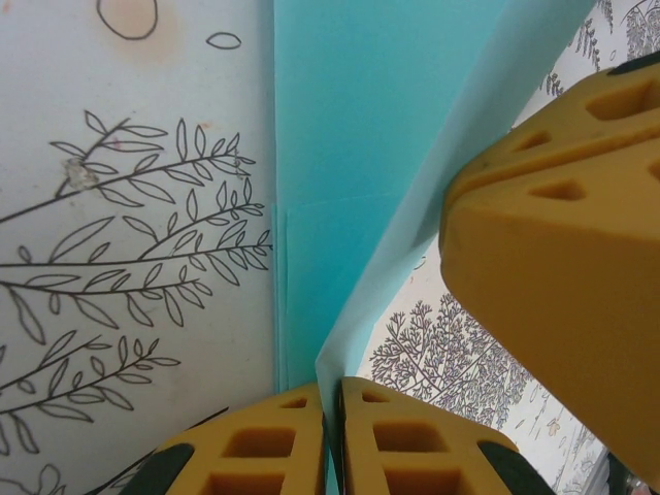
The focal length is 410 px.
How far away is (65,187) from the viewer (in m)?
0.056

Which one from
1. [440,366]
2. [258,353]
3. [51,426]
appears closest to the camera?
[51,426]

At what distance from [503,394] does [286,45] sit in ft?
0.496

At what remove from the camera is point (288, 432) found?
71 millimetres

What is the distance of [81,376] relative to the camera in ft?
0.202

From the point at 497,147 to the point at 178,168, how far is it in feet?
0.166

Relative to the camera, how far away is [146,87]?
2.39 inches

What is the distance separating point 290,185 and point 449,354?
0.082 metres

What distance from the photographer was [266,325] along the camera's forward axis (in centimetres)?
8.2

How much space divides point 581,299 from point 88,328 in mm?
66

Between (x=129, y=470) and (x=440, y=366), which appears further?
(x=440, y=366)

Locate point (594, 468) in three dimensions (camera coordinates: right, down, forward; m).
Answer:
(0.188, 0.155, 0.282)

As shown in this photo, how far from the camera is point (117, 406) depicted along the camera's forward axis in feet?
0.215

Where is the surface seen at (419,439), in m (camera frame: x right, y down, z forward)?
(0.017, 0.034, 0.072)

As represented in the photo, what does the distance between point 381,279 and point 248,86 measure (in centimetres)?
4.9

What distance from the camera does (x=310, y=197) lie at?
8.2 centimetres

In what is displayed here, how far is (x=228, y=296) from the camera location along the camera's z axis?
7.5 centimetres

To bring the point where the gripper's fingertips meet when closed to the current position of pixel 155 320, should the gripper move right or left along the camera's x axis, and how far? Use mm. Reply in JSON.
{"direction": "left", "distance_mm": 30}

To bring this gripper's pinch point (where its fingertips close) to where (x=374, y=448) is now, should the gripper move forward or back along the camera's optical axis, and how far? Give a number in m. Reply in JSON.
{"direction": "back", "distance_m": 0.031}

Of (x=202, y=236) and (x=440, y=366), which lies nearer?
(x=202, y=236)

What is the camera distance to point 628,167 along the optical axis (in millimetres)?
46

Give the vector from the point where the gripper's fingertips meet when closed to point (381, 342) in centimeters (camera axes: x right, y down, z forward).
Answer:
(1.3, -1.0, 1.2)

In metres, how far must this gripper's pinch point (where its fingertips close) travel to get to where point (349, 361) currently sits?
0.009

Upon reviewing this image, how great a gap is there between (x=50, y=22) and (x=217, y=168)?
2.9 centimetres

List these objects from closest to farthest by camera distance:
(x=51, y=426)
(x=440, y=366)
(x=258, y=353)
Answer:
1. (x=51, y=426)
2. (x=258, y=353)
3. (x=440, y=366)

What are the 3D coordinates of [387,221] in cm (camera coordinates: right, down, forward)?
(1.4, -0.6, 9.4)

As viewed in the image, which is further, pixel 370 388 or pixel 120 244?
pixel 370 388
